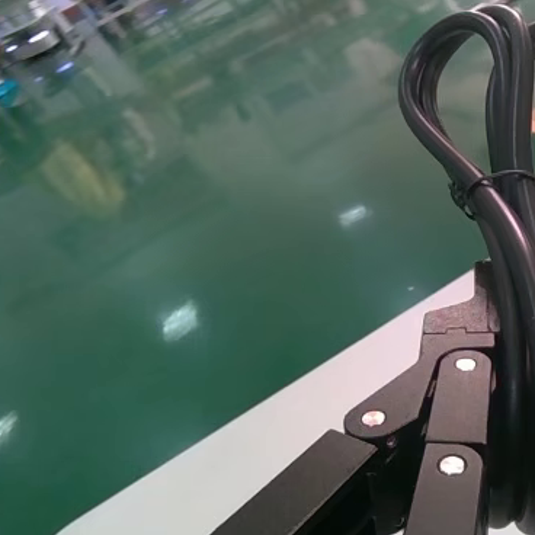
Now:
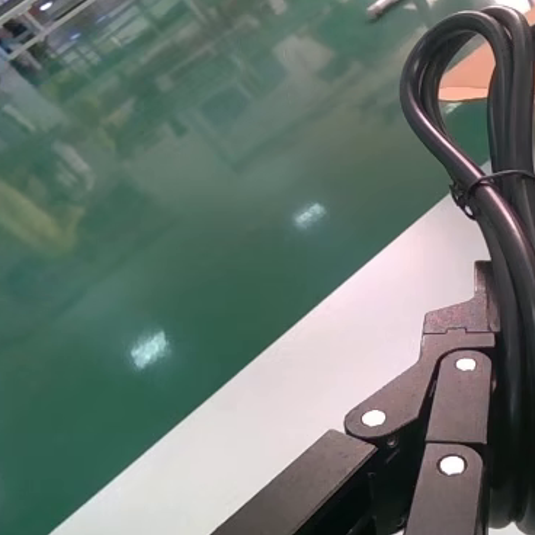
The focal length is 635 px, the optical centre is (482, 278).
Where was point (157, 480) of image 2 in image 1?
[203, 469]
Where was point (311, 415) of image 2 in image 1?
hidden
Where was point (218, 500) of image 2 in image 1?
hidden
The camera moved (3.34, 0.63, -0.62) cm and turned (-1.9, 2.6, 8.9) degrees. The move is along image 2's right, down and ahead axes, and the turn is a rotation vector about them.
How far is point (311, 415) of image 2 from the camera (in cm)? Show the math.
Same point in image 1: hidden, so can't triangulate
Estimated depth ≈ 37.9 cm
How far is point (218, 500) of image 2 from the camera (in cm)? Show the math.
Same point in image 1: hidden, so can't triangulate
Estimated depth ≈ 36.9 cm
